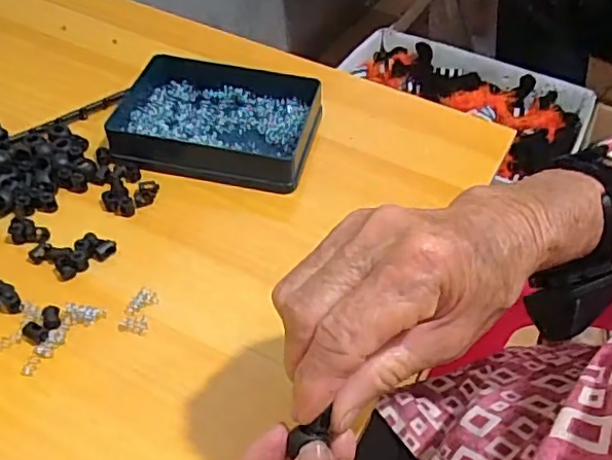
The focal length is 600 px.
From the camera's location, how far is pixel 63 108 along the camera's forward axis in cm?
53.1

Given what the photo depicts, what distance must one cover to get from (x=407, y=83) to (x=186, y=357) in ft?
2.393

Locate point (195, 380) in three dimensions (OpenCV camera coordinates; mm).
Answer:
(-64, 87, 348)

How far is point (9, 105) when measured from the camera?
53.1cm

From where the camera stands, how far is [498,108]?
3.060 ft

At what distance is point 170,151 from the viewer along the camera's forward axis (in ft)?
1.503

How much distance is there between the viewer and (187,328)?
0.375m

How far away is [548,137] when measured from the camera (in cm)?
88.8

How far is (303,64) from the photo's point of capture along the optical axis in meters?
0.589

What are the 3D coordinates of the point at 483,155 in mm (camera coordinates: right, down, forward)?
(147, -61, 497)

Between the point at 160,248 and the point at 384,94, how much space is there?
0.837 feet

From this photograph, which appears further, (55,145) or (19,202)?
(55,145)

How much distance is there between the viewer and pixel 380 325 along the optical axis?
218 millimetres

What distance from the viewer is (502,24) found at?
3.242ft

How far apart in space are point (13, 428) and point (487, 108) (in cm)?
78.9

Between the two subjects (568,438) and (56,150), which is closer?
(568,438)

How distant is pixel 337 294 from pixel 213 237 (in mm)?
212

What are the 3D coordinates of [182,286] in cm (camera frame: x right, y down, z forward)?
(-8.1, 3.8, 39.8)

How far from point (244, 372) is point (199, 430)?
4.3cm

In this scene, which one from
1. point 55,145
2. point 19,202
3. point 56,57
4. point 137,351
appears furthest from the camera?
point 56,57

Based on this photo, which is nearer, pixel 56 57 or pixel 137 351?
pixel 137 351

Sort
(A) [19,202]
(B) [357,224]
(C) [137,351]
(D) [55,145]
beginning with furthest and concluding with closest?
(D) [55,145] > (A) [19,202] > (C) [137,351] > (B) [357,224]

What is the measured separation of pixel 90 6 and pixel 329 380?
1.807ft
